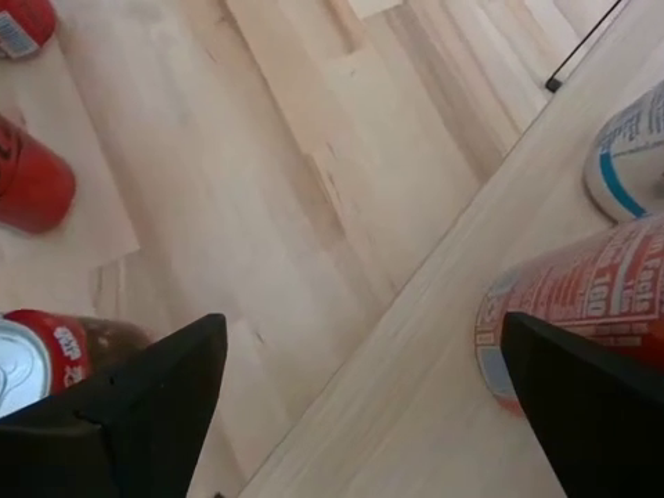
Q1. Is it the surface at (538, 56) or the surface at (522, 401) that's closer to the camera?
[a] the surface at (538, 56) [b] the surface at (522, 401)
A1. b

Q2. Is the surface at (548, 370) less than 200 mm out from the lens?
[a] Yes [b] No
A2. a

Q3. What distance is the surface at (267, 473) from the camera at?
[a] 97 mm [b] 160 mm
A3. b

Q4. camera to the surface at (548, 74) distance pls
[a] 882 mm [b] 369 mm [c] 239 mm [d] 571 mm
A4. b

